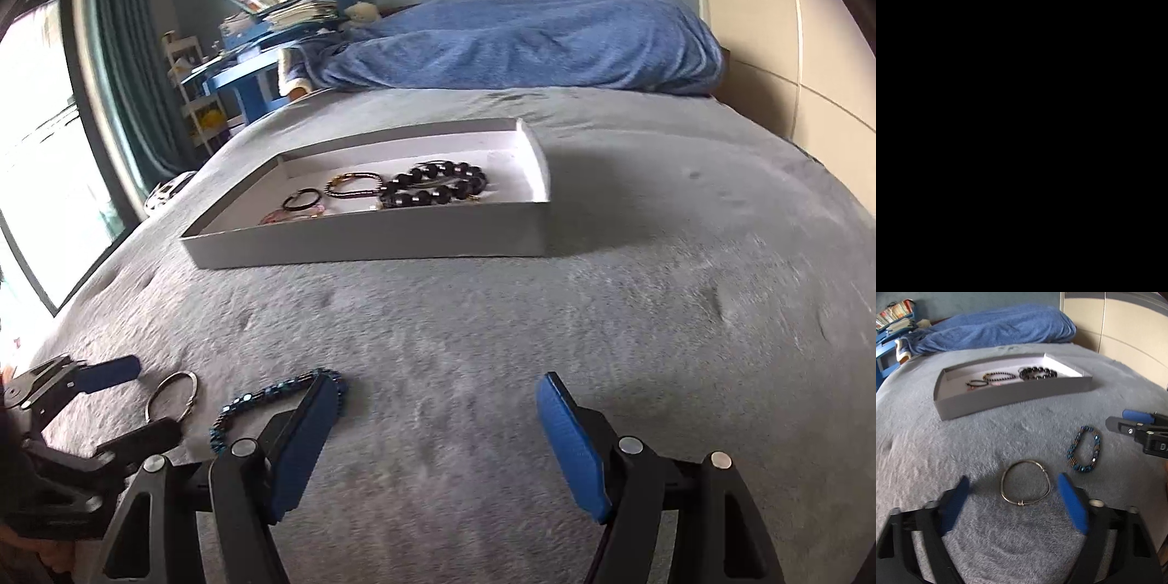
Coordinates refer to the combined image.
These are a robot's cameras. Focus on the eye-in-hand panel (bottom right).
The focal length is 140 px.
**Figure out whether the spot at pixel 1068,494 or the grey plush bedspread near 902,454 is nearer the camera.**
I'd say the spot at pixel 1068,494.

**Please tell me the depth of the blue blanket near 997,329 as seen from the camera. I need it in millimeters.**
Roughly 742 mm from the viewpoint.

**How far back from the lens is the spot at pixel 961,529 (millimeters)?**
Looks like 86 mm.

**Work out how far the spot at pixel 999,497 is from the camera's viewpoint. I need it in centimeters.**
It's 11.1 cm away.

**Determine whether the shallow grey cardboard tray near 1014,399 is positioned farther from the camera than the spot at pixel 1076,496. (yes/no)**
yes

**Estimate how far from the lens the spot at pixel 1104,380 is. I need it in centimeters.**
Its depth is about 33.7 cm.

